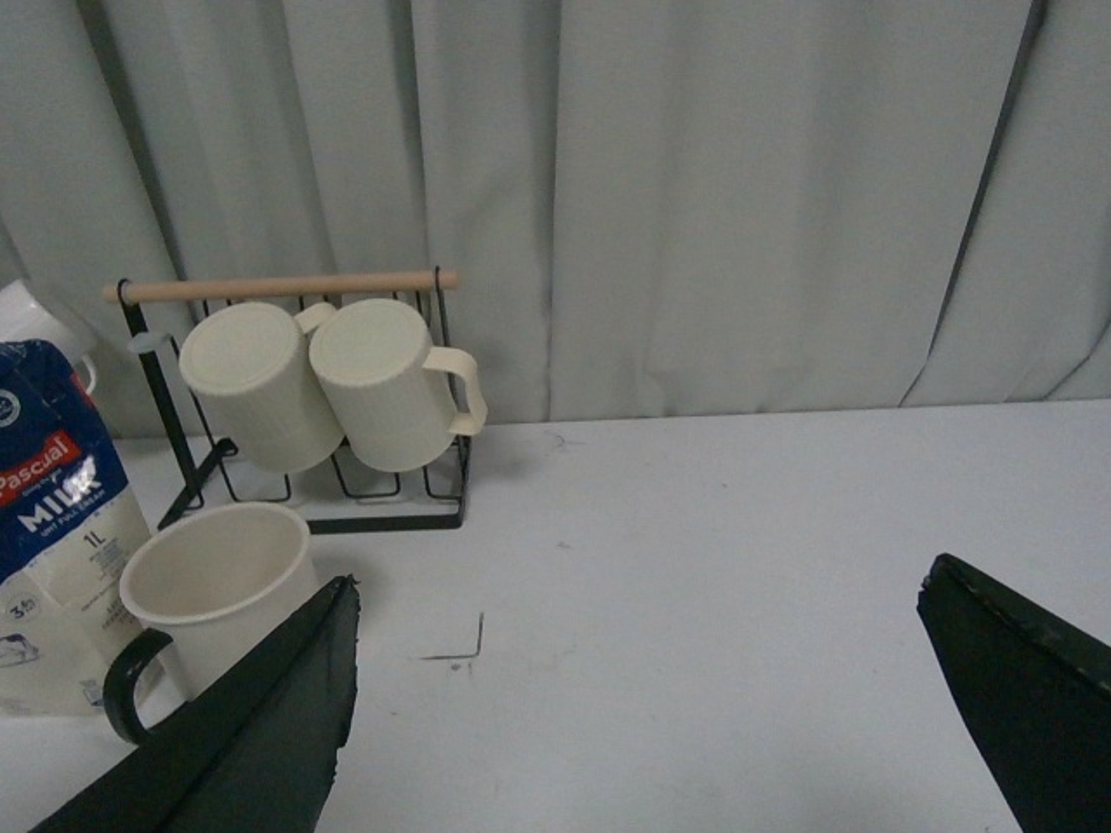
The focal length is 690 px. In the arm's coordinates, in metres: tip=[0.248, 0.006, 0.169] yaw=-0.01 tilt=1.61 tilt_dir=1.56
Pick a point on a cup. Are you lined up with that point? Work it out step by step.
Cup: pixel (245, 356)
Where the gripper would land if it went straight down: below the image
Error right in the image ≈ -0.201 m
Error up in the image ≈ 0.315 m
Image right, in the arm's axes = (cos(yaw), sin(yaw)) = (cos(-0.01), sin(-0.01)) = (1.000, -0.010)
Image up, in the arm's axes = (-sin(yaw), cos(yaw)) = (0.010, 1.000)
Move = error right * image right + error up * image up = -0.201 * (1.000, -0.010) + 0.315 * (0.010, 1.000) = (-0.198, 0.317) m
Goal = tip + move = (0.248, 0.006) + (-0.198, 0.317) = (0.050, 0.323) m
Distance to move = sqrt((-0.198)^2 + 0.317^2) = 0.374 m
Lined up (within 0.02 m)? 0.374 >= 0.02, so no
